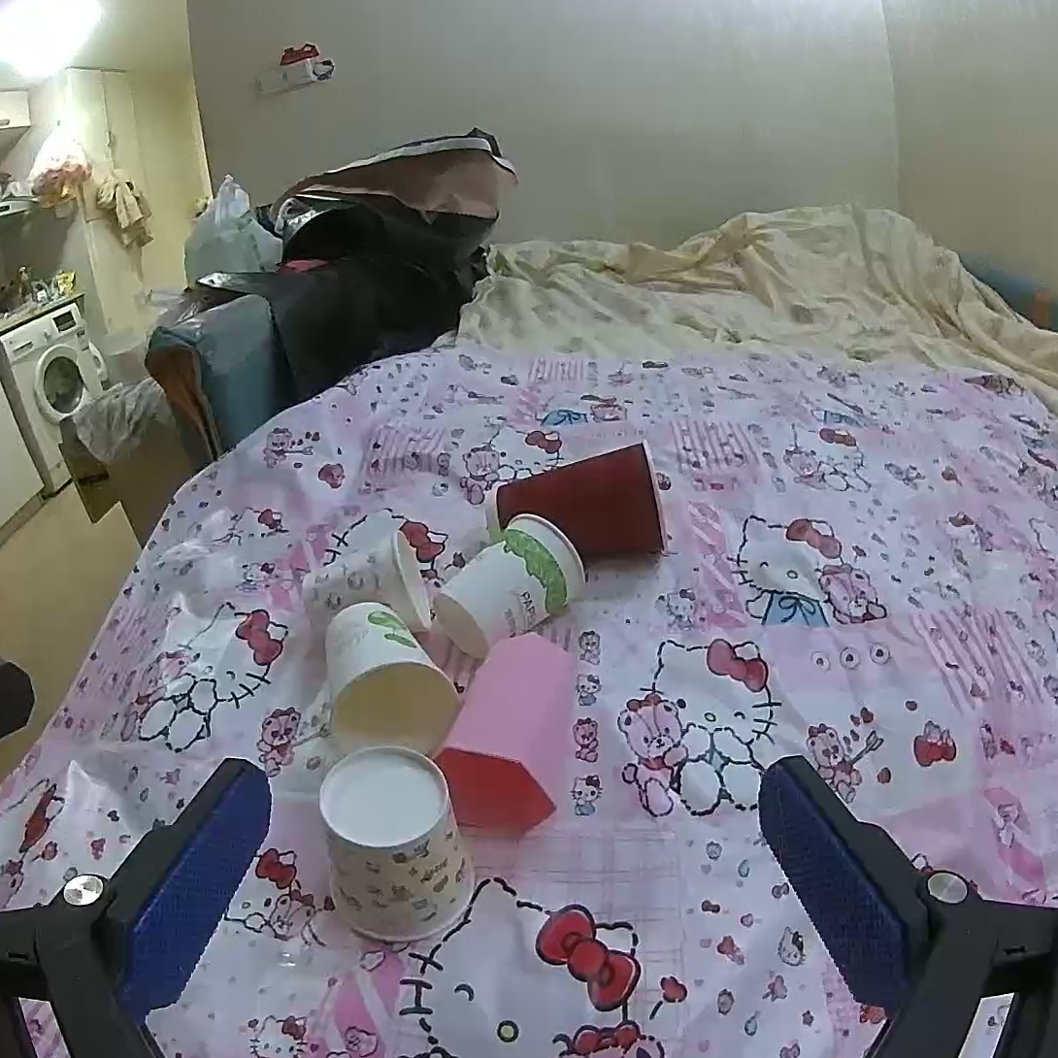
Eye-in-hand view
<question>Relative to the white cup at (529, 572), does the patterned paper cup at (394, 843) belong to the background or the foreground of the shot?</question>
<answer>The foreground</answer>
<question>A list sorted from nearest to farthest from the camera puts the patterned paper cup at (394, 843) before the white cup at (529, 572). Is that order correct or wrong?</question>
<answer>Correct</answer>
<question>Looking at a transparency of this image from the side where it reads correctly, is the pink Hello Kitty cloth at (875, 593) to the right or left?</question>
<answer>Right</answer>
